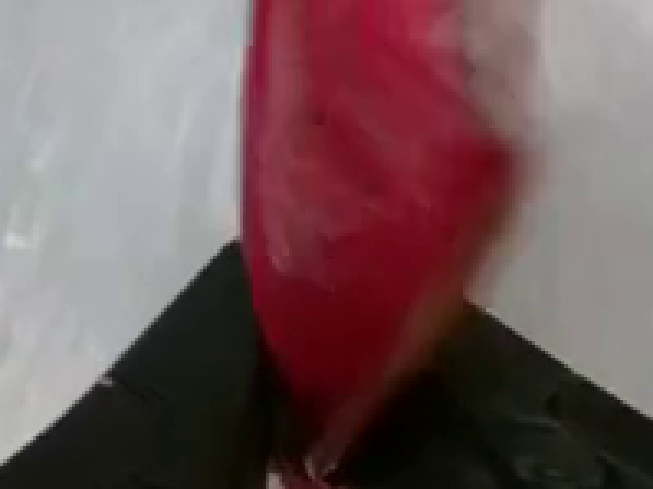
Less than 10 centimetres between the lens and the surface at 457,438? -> Yes
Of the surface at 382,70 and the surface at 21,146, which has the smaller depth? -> The surface at 382,70
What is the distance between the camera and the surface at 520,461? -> 6.6 centimetres
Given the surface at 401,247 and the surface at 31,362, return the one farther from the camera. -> The surface at 31,362
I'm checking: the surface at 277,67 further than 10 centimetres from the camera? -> No
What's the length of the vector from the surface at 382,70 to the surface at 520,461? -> 2.6 centimetres
